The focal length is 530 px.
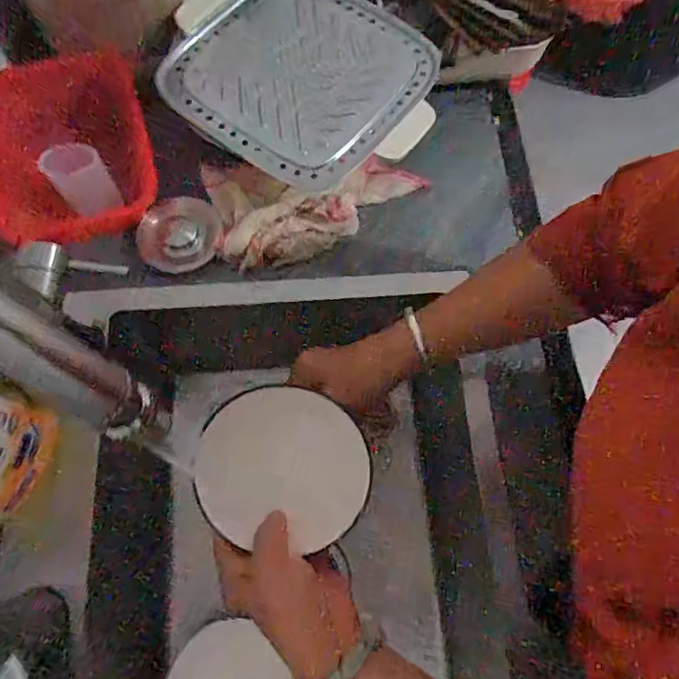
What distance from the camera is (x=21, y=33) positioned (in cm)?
46.1

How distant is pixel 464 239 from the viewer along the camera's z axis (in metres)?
0.580

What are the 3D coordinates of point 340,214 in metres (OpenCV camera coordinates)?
(0.001, -0.124, 0.520)

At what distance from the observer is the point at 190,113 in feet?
1.609

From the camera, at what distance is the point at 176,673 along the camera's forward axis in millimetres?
505

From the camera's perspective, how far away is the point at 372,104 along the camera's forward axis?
501mm

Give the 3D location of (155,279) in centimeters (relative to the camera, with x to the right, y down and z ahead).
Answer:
(-17.9, -5.9, 51.4)

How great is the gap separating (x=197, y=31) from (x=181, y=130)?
115 mm

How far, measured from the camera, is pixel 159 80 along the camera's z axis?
0.489m

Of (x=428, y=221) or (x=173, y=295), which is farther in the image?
(x=428, y=221)

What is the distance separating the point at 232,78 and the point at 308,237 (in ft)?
0.549

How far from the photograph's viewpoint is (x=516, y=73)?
1.827 ft

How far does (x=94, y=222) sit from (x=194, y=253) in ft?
0.314

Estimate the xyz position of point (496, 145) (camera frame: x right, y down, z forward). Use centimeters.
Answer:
(17.7, -21.9, 59.7)

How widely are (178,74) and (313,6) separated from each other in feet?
0.533

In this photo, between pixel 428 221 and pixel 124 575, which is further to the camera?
pixel 428 221

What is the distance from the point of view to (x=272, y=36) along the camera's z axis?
1.709 feet

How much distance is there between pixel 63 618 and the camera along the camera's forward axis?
1.446 ft

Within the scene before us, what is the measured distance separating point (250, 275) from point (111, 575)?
0.982ft

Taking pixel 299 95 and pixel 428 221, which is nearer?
pixel 299 95

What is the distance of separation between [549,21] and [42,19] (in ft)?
1.550
